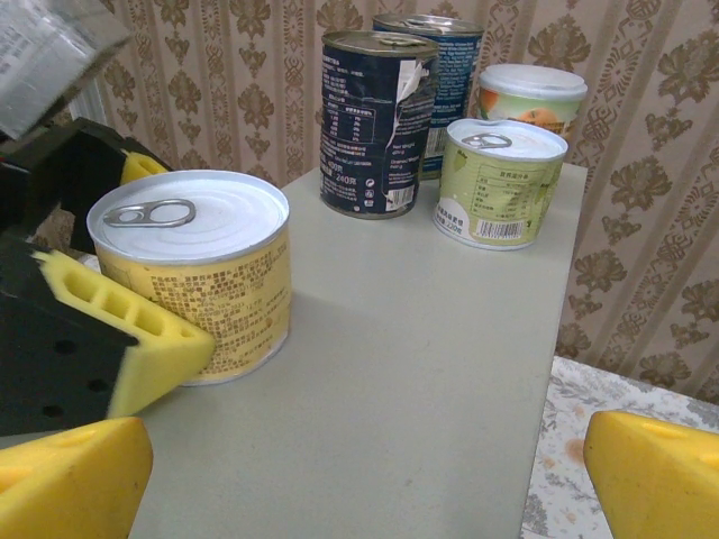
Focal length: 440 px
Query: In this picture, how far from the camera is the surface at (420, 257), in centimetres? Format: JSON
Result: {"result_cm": 26.9}
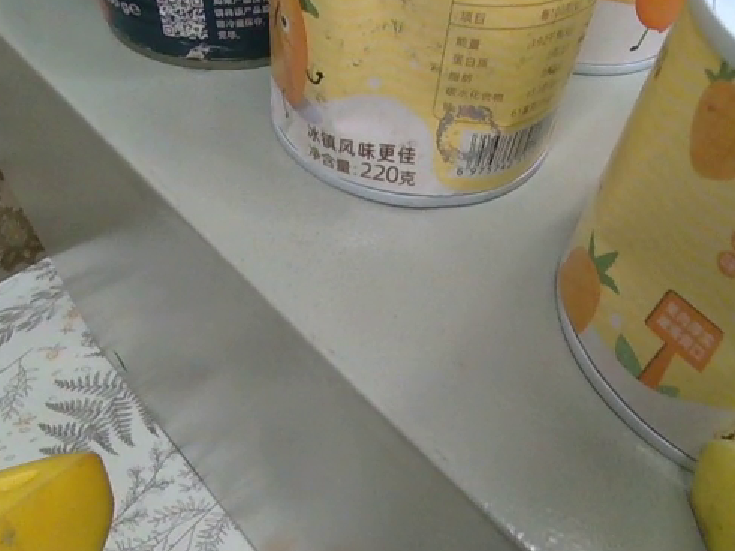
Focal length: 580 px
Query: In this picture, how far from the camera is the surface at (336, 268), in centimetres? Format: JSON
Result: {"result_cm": 12.0}
